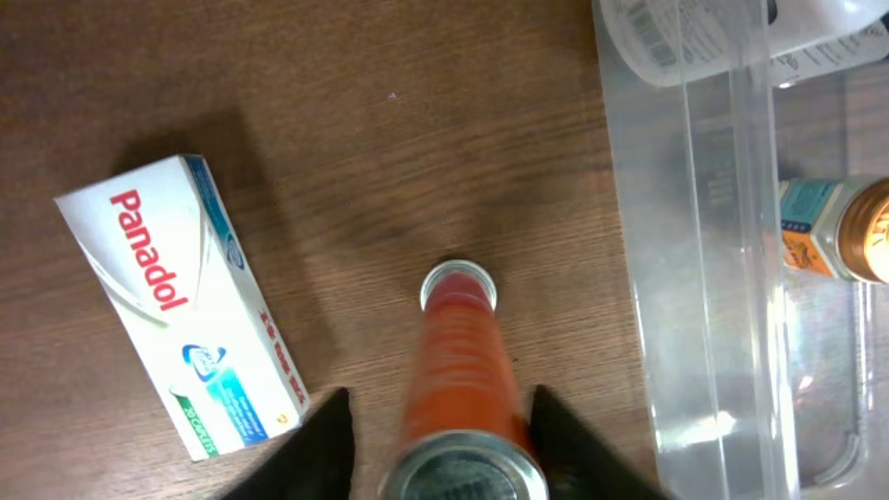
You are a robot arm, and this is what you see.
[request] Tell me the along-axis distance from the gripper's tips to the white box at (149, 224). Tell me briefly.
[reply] About 3.5 in, forward only.
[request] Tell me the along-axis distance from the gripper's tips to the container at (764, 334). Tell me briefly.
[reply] About 1.0 in, forward only.
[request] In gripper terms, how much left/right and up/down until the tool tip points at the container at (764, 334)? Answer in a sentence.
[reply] Move the gripper 3.3 in right and 0.1 in up.
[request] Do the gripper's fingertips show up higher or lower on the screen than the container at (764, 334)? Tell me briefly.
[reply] The gripper's fingertips are lower in the photo.
